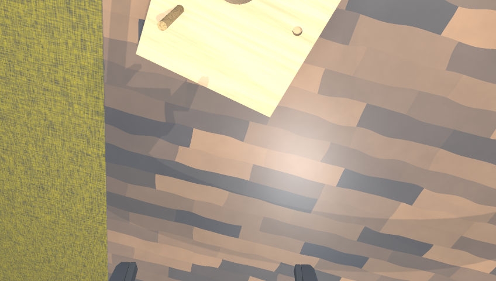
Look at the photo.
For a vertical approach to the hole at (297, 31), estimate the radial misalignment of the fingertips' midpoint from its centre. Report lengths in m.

0.028 meters.

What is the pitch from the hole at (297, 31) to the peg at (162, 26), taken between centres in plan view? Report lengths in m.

0.123 meters.

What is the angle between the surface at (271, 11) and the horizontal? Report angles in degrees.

0°.

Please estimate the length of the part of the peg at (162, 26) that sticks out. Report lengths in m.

0.057 meters.

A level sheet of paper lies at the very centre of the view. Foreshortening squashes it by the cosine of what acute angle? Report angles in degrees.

36°.

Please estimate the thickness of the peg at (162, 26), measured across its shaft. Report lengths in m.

0.009 meters.

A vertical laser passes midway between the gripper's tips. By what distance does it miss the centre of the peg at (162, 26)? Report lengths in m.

0.096 meters.

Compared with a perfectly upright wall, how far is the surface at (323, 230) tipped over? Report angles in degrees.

90°.

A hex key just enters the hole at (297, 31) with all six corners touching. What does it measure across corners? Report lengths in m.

0.010 meters.

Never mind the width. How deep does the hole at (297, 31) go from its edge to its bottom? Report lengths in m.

0.007 meters.

